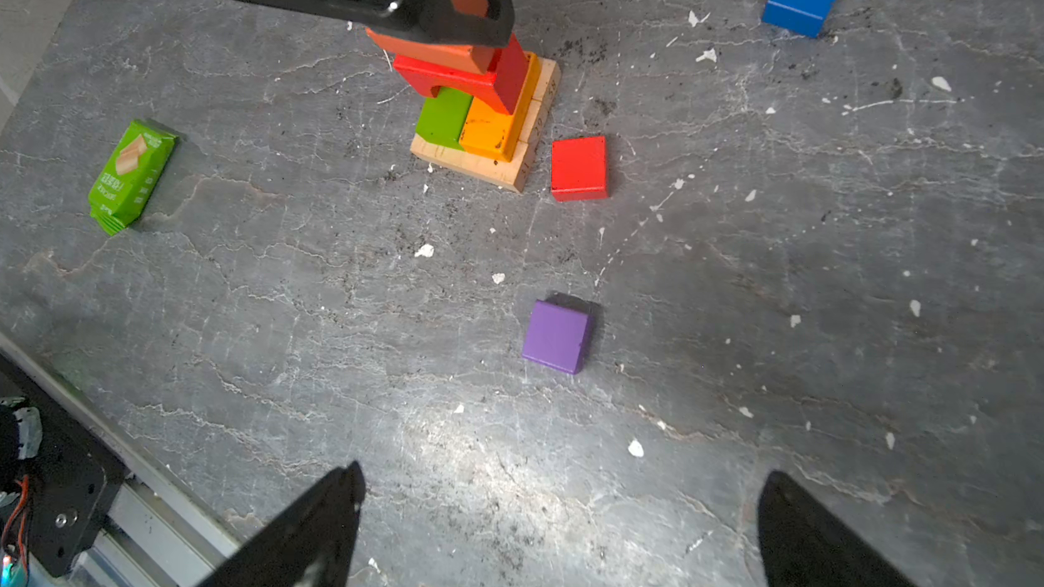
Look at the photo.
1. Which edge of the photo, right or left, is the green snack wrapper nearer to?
Left
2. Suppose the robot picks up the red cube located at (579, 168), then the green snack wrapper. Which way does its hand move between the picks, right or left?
Left
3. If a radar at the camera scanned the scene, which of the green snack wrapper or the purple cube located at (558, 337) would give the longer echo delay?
The green snack wrapper
